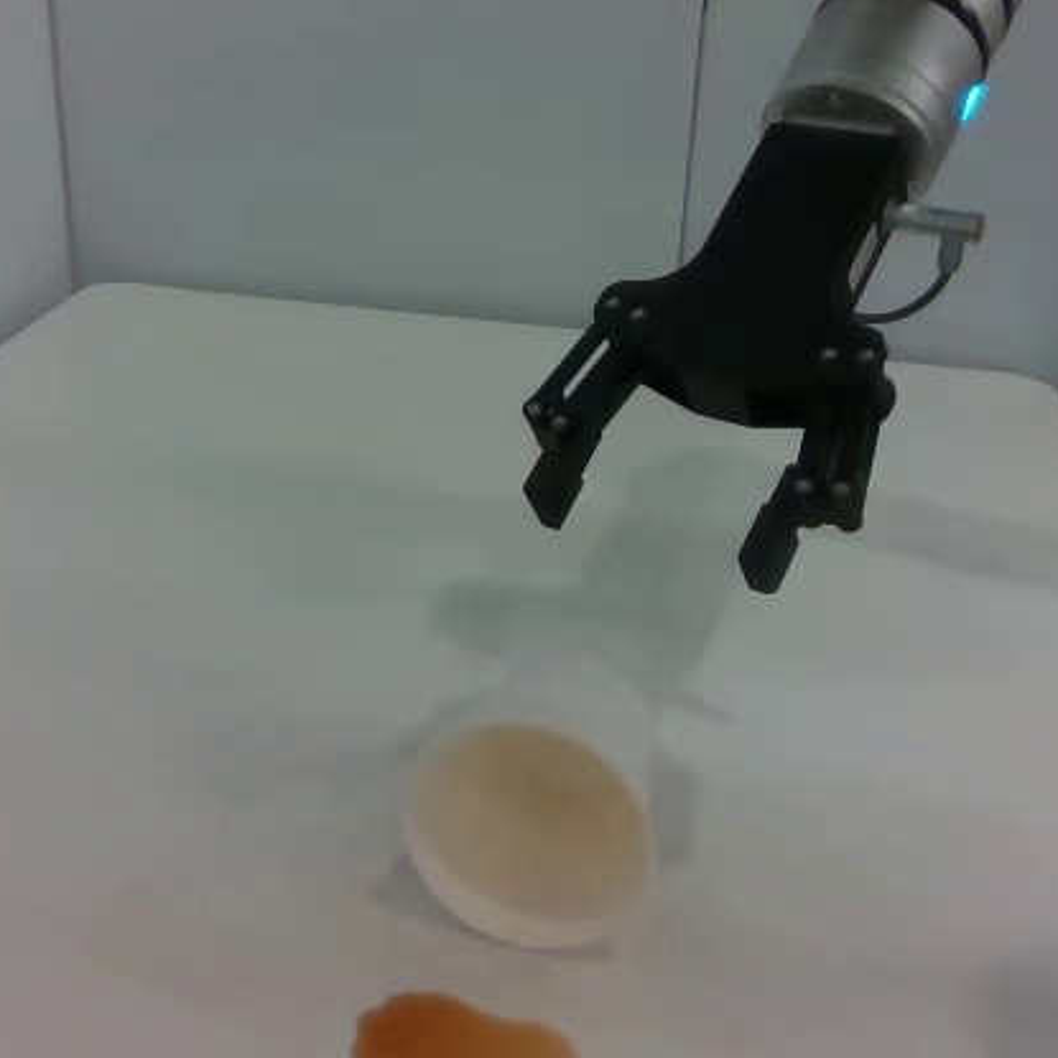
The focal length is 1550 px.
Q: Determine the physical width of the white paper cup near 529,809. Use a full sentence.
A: Side to side, the width of the white paper cup near 529,809 is about 77 millimeters.
